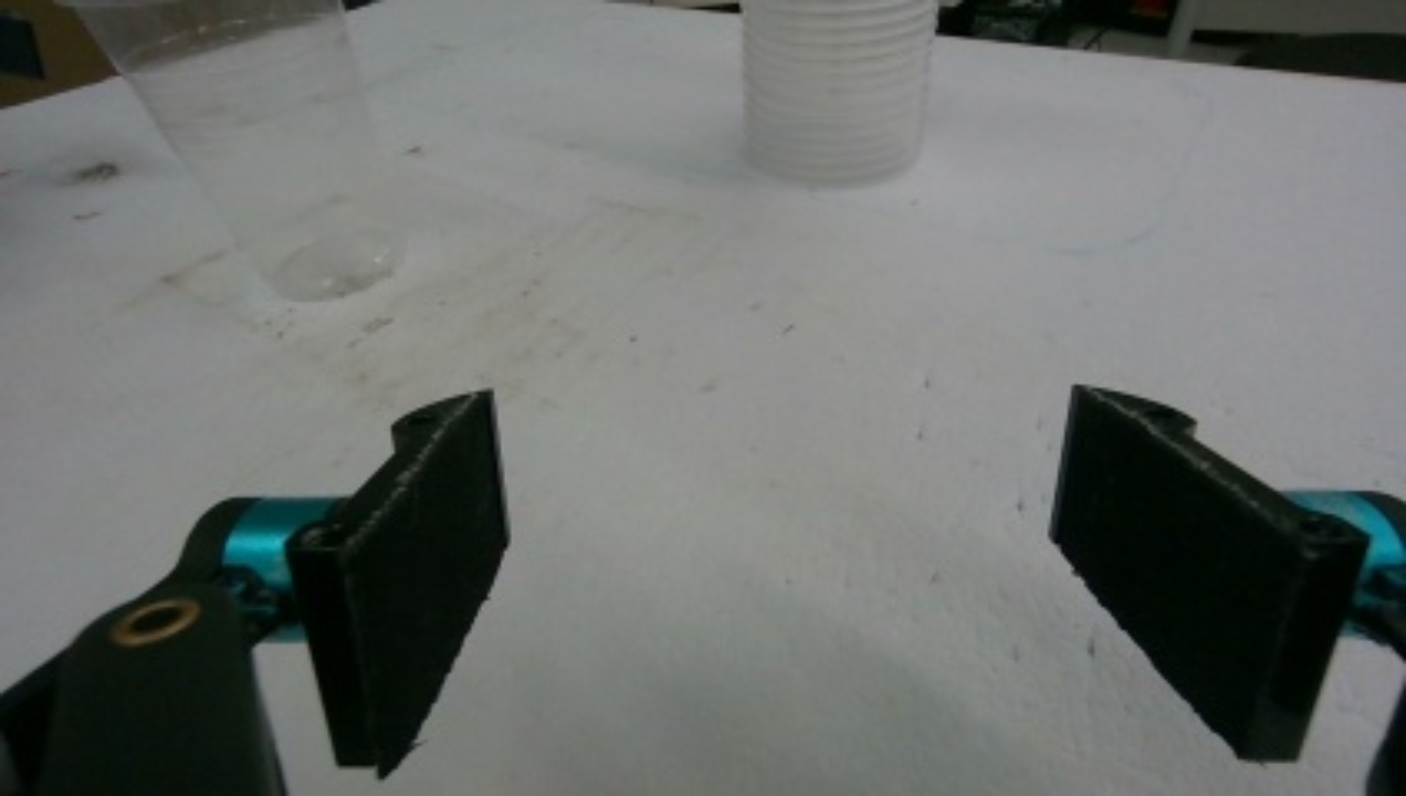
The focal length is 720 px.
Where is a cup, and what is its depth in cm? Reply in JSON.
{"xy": [237, 67], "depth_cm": 19.0}
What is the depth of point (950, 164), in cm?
27.8
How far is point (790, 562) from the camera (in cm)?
14.6
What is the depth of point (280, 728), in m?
0.126
